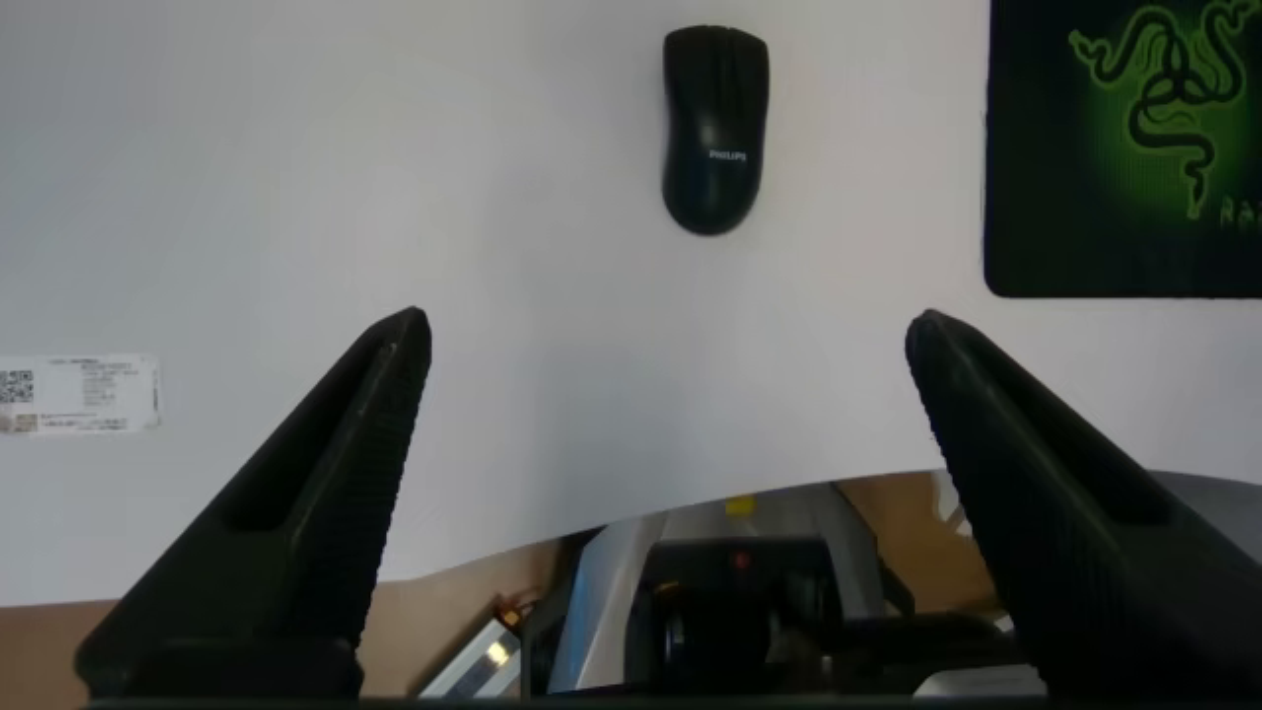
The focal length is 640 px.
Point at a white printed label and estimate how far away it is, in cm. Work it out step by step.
Pixel: (73, 395)
Edge pixels: (78, 355), (80, 435)
Span in pixels = √((80 − 78)² + (435 − 355)²) = 80 px
Real span ≈ 4.0 cm
Depth = focal length × real span ÷ span in pixels = 640 × 4.0 ÷ 80 = 32.0 cm
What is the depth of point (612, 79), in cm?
35.3
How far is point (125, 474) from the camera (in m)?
0.315
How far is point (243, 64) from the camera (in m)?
0.319
